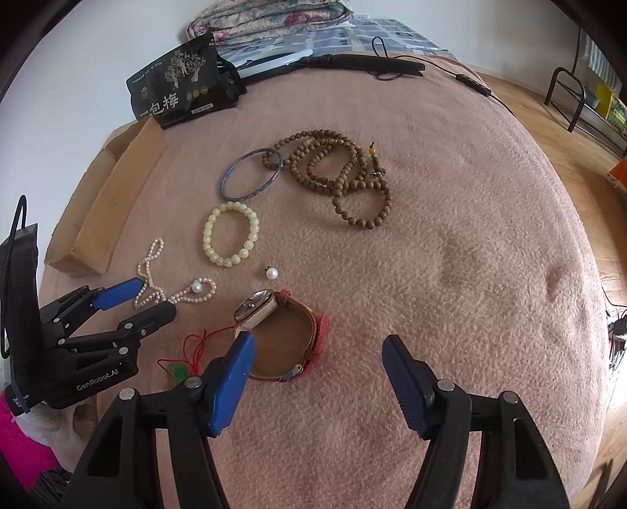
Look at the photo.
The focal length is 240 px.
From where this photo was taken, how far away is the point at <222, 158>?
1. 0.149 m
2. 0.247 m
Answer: 2
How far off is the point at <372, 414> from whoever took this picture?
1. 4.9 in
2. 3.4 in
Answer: 1
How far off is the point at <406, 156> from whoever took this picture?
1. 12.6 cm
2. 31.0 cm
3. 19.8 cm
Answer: 3
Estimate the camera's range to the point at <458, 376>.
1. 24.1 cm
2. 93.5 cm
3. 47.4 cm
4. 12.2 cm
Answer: 4
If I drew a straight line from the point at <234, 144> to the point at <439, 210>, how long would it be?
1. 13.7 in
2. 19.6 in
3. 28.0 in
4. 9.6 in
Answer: 4
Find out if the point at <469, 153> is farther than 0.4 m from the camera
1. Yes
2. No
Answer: 2
